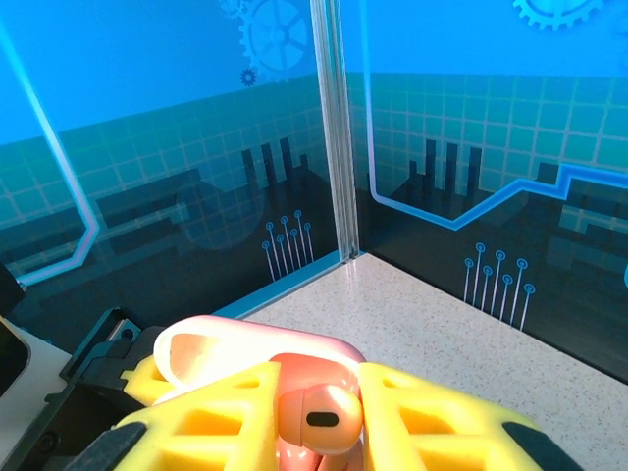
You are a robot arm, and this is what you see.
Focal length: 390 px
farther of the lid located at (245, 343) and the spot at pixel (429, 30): The spot at pixel (429, 30)
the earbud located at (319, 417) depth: 83 mm
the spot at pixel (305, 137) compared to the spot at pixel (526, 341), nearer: The spot at pixel (526, 341)
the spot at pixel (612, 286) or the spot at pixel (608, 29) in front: The spot at pixel (608, 29)
